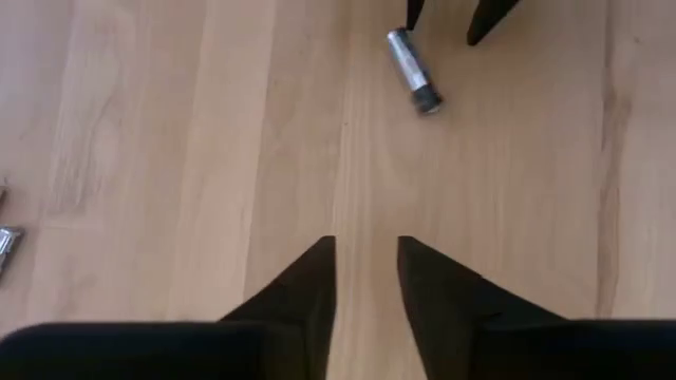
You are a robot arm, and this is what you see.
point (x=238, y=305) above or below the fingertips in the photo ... below
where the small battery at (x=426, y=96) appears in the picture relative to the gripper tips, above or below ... above
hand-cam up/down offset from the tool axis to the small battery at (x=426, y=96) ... up 4.1 cm
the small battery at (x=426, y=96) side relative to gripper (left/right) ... right
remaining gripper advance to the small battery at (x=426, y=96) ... 10.2 cm
